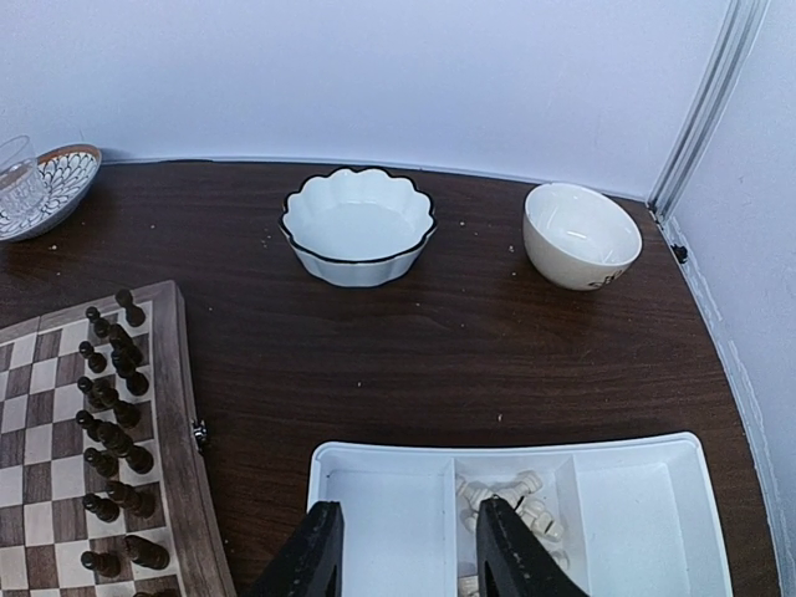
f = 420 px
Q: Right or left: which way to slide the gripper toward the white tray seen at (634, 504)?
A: Should be right.
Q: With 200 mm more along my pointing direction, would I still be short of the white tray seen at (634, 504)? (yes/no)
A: No.
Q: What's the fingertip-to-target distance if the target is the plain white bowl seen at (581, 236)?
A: approx 378 mm
